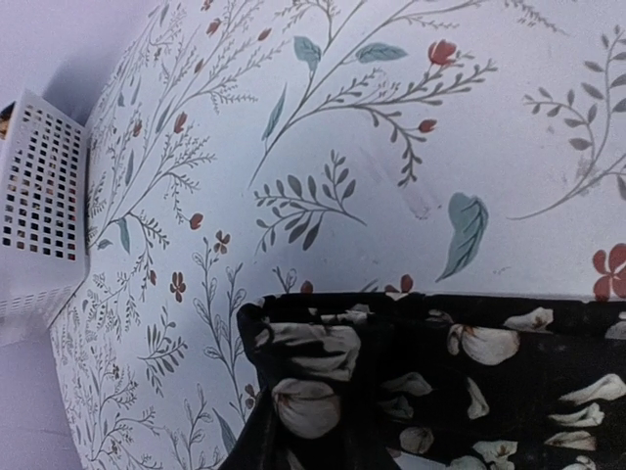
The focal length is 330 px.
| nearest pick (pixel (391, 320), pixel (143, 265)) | pixel (391, 320) |
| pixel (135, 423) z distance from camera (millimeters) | 204 |
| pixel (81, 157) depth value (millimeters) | 308 |
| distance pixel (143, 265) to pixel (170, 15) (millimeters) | 235 |
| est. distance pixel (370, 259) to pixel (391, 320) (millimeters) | 24 |
